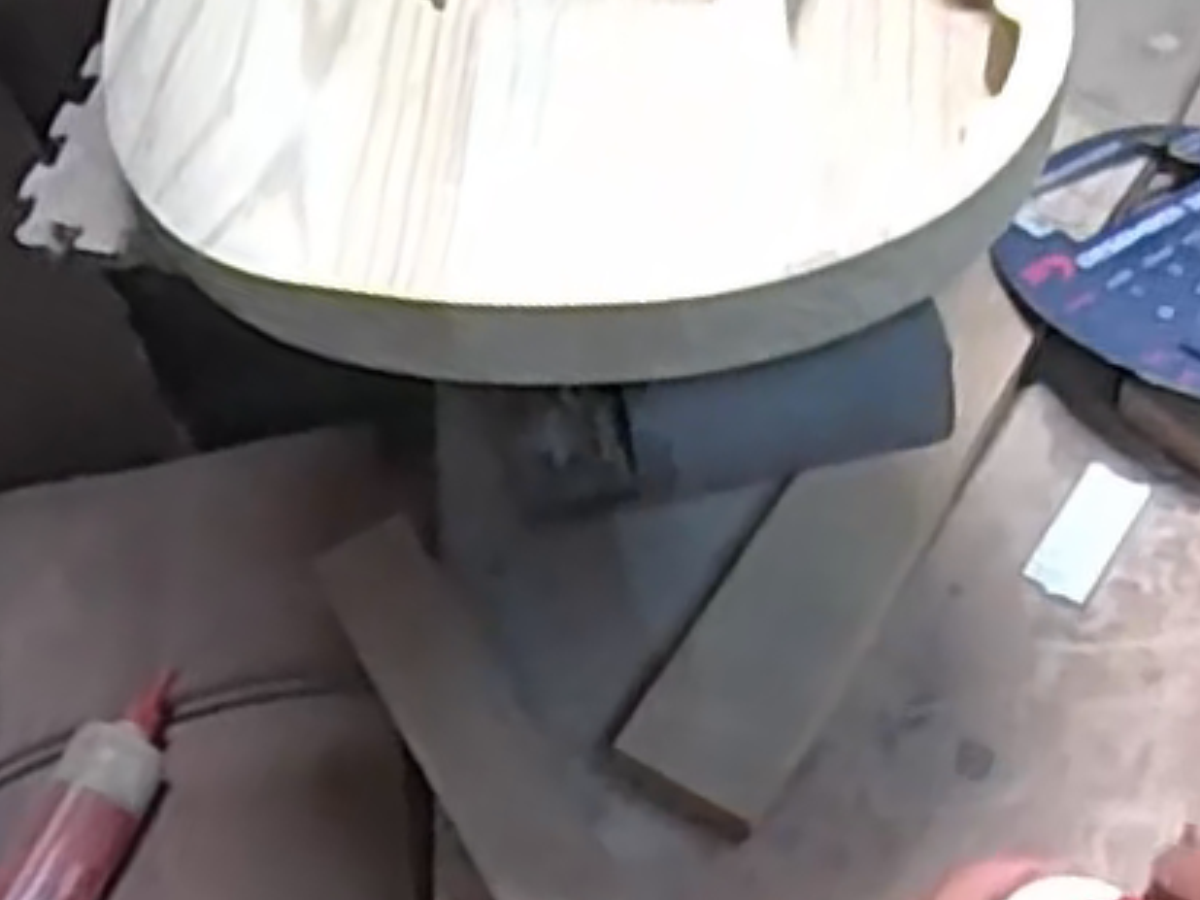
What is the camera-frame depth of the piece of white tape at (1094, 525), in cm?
84.8
